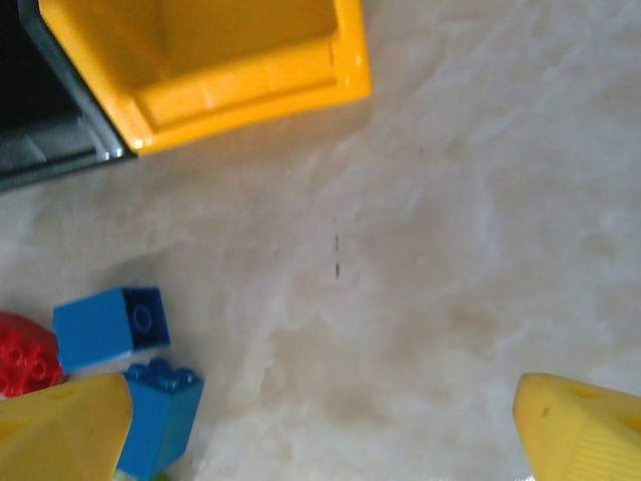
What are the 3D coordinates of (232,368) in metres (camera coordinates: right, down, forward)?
(-0.045, 0.063, 0.202)

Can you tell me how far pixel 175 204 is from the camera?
0.219 meters

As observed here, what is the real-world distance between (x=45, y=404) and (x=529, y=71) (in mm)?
228

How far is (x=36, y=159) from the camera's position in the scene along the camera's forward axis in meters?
0.196

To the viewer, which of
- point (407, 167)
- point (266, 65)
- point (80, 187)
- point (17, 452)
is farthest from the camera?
point (80, 187)

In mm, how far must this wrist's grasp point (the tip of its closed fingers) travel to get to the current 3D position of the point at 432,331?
107

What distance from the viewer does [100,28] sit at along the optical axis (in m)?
0.172

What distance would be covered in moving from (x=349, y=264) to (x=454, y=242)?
0.052 metres

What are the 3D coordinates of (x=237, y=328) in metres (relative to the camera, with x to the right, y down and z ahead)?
(-0.043, 0.043, 0.204)

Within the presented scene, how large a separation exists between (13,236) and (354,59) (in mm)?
225

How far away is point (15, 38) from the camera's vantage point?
0.161 m

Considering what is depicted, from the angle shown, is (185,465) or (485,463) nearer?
(485,463)

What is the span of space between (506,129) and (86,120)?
0.656 ft

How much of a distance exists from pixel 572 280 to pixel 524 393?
0.373 feet

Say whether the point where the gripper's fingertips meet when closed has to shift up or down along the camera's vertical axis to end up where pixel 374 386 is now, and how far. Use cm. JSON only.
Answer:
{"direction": "down", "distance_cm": 3.2}

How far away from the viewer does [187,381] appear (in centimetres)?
19.4

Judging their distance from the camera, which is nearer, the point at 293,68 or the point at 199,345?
the point at 293,68

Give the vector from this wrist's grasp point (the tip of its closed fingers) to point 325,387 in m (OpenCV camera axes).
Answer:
(0.001, 0.034, 0.099)

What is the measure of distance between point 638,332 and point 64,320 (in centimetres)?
26.3

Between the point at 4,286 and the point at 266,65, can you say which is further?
the point at 4,286

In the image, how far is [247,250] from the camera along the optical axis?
209mm

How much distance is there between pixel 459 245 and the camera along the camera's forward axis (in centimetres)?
19.0

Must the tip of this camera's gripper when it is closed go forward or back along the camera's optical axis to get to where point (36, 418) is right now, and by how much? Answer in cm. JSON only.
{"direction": "back", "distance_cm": 2.5}

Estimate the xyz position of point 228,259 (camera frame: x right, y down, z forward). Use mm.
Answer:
(-49, 8, 210)

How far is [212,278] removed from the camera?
0.690ft

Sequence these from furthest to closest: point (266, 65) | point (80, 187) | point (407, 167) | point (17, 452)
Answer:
1. point (80, 187)
2. point (407, 167)
3. point (266, 65)
4. point (17, 452)

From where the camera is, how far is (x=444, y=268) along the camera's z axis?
0.622 ft
